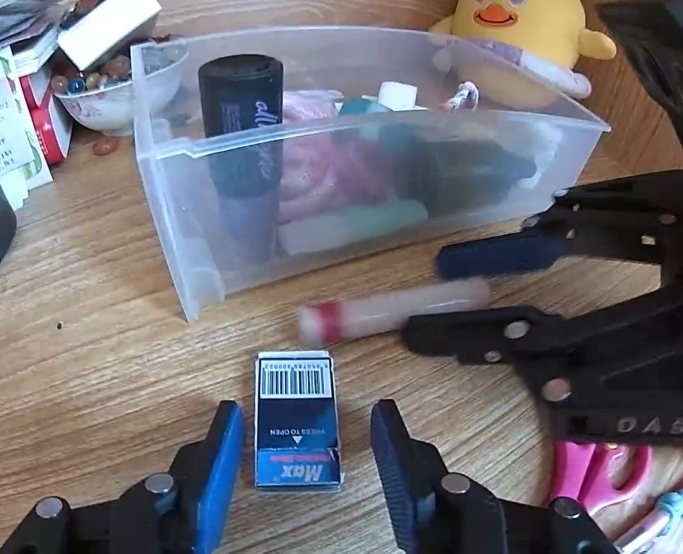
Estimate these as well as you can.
Work out how much farther pixel column 32, row 250 lies from the camera than pixel column 257, row 166 does. Relative to the camera, pixel column 32, row 250 is deeper than pixel column 257, row 166 by 5.1 centimeters.
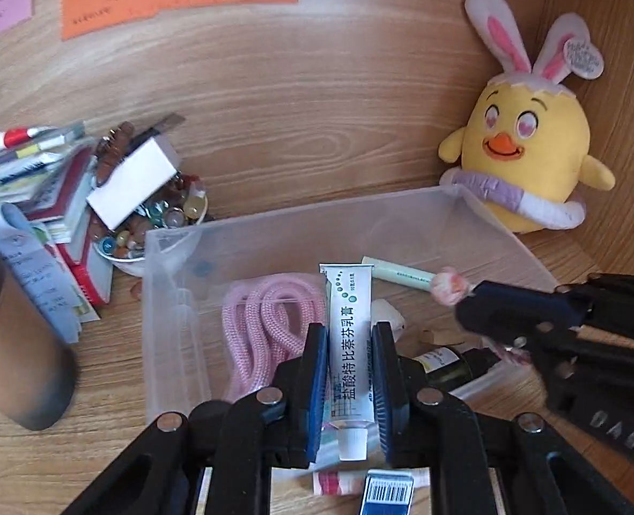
Work out how much farther pixel column 169, row 325 lies from the camera than pixel column 295, row 458 does. Relative to the camera, pixel column 169, row 325 is deeper than pixel column 295, row 458 by 13.6 centimeters.
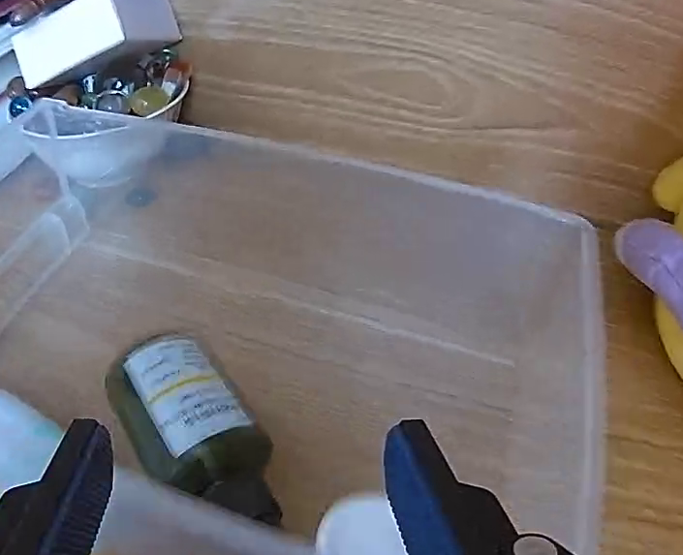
Work out how much farther pixel column 107, row 335 lies from the camera than pixel column 219, row 472 does. Relative to the camera, pixel column 107, row 335 is deeper than pixel column 219, row 472 by 8.5 centimeters.
